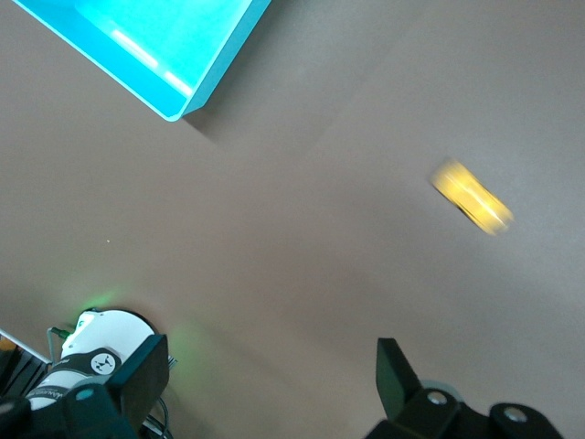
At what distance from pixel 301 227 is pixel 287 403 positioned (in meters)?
0.384

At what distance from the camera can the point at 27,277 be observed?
0.667m

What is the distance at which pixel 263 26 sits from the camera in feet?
1.567

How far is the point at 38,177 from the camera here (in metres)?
0.591

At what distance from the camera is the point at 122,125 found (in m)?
0.545

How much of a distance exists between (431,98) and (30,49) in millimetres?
587

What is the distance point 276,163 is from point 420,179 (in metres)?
0.218

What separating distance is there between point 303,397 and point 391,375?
0.647 metres

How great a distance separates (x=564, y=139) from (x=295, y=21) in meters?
0.405

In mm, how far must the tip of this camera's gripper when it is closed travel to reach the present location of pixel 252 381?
597

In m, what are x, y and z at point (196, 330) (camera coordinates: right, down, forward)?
(-0.188, 0.203, 0.670)

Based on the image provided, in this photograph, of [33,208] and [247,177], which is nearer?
[247,177]

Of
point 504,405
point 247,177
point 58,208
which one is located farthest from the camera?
point 58,208

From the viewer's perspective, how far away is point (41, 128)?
560 millimetres

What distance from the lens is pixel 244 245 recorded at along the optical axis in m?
0.596

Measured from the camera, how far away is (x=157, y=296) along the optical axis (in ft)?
2.139

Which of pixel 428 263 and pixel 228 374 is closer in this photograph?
pixel 428 263

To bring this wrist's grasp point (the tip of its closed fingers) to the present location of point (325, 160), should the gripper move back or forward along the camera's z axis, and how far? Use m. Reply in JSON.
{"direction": "forward", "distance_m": 0.368}

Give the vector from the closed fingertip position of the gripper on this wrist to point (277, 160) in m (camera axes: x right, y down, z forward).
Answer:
(-0.017, -0.158, 0.376)

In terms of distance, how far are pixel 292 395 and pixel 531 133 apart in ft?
2.015

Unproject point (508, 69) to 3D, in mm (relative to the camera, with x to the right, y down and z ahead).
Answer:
(283, -204, 466)

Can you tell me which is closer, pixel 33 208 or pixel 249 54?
pixel 249 54

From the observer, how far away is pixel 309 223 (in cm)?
57.1

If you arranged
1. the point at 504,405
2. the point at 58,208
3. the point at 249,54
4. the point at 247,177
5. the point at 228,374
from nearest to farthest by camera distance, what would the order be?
the point at 504,405
the point at 249,54
the point at 247,177
the point at 58,208
the point at 228,374

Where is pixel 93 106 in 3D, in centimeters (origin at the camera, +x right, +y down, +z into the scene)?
(-31.0, -18.0, 54.0)

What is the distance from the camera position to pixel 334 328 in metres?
0.637

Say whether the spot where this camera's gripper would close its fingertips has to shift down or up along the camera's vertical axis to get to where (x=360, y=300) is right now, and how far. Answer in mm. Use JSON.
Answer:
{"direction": "down", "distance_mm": 71}
